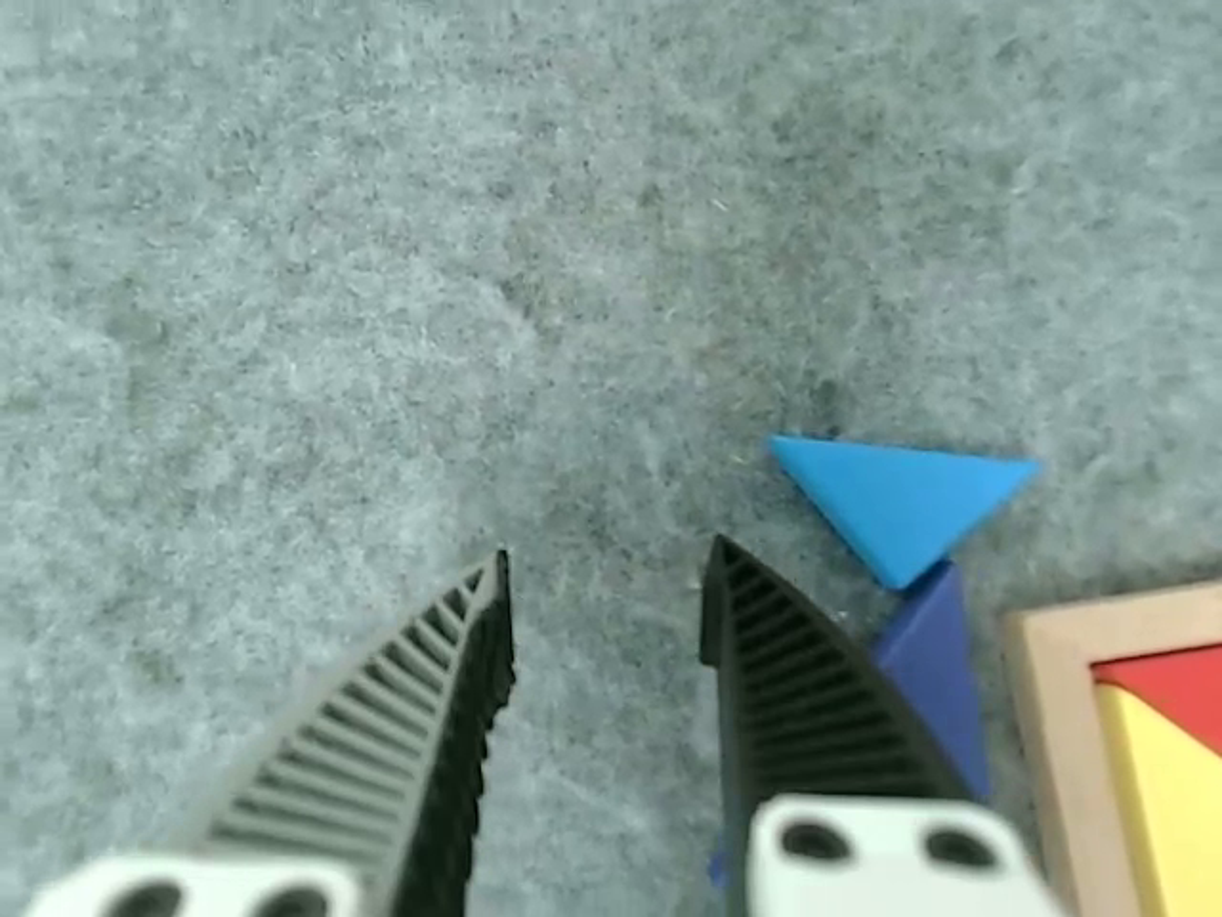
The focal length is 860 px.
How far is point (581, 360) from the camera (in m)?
0.161
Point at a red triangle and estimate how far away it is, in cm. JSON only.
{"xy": [1177, 682], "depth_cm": 14.8}
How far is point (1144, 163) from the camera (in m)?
0.173
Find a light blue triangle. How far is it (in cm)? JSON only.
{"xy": [902, 505], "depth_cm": 15.0}
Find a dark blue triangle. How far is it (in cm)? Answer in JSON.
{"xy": [923, 650], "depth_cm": 14.5}
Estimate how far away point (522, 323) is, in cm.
16.2
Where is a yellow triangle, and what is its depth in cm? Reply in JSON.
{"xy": [1169, 778], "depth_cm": 14.6}
